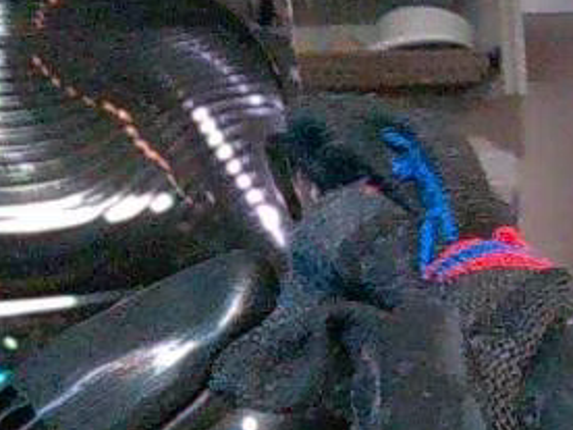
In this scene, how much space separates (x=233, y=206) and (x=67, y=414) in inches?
20.95

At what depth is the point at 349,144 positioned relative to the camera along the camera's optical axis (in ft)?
0.474

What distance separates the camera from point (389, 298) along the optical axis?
118 mm

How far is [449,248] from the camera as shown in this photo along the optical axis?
0.402ft

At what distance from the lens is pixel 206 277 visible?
147 millimetres

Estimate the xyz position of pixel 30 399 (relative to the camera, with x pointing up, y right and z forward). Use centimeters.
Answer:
(-3.1, -4.2, 14.7)

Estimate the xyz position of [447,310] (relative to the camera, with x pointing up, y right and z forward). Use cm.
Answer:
(-1.0, 1.7, 8.8)

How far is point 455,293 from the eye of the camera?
0.350 feet

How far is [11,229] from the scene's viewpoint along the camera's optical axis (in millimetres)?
650

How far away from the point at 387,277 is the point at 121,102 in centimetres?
58.4

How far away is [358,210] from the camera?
13.3 centimetres

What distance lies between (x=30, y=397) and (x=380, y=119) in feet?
0.247

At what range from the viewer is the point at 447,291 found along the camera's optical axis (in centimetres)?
11.0

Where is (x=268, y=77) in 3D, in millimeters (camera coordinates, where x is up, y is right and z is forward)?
(113, -12, 727)

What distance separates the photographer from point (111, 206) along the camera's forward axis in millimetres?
661
